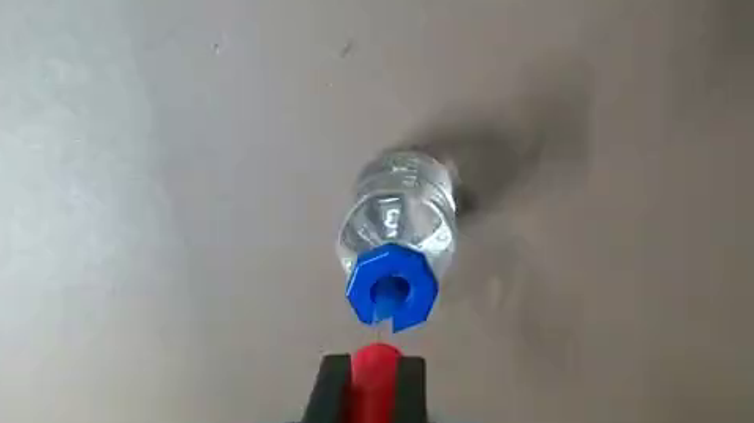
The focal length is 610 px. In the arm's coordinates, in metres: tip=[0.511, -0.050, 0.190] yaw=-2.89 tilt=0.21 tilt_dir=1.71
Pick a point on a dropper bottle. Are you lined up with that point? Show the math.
Dropper bottle: pixel (406, 208)
Going straight down, the gripper lands at: (396, 218)
Error right in the image ≈ 0.004 m
Error up in the image ≈ -0.001 m
Image right, in the arm's axes = (cos(yaw), sin(yaw)) = (cos(-2.89), sin(-2.89)) = (-0.969, -0.249)
Image up, in the arm's axes = (-sin(yaw), cos(yaw)) = (0.249, -0.969)
Move = error right * image right + error up * image up = 0.004 * (-0.969, -0.249) + (-0.001) * (0.249, -0.969) = (-0.004, 0.000) m
Goal = tip + move = (0.511, -0.050) + (-0.004, 0.000) = (0.507, -0.050) m
Length of the move = sqrt((-0.004)^2 + 0.000^2) = 0.004 m
Lined up (within 0.02 m)? 0.004 < 0.02, so yes
